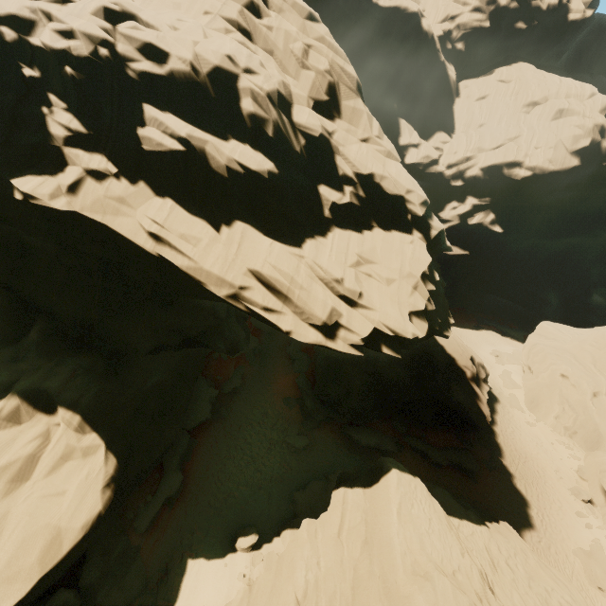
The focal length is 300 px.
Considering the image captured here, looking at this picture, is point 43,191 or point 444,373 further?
point 444,373

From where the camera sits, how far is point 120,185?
12.7 metres

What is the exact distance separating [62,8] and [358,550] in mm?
24546

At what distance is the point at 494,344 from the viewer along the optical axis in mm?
55094

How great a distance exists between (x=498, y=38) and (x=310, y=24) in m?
60.0

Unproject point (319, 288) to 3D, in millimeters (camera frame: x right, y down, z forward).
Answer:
(722, -639, 13195)

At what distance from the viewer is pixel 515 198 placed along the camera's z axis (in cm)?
5100

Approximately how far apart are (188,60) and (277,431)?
919 inches

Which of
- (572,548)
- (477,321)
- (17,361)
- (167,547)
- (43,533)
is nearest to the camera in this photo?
(43,533)

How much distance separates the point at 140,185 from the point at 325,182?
8.53m

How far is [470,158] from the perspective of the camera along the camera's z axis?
5088cm

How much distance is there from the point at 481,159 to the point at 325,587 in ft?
193

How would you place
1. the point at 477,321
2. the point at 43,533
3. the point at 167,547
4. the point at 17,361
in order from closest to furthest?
the point at 43,533, the point at 17,361, the point at 167,547, the point at 477,321

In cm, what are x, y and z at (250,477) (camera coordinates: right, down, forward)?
(-347, 1155, 2003)

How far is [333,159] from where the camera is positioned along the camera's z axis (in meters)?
15.5

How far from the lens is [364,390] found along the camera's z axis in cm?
2608

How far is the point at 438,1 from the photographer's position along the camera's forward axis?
54188mm

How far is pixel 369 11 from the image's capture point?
164 ft

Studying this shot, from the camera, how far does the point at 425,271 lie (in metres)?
16.0

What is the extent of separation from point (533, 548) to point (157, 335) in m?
29.9

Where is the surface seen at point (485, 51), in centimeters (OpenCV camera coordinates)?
(3341, -4607, 5553)

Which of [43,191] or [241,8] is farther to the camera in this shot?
[241,8]

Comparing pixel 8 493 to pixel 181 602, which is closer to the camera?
pixel 8 493
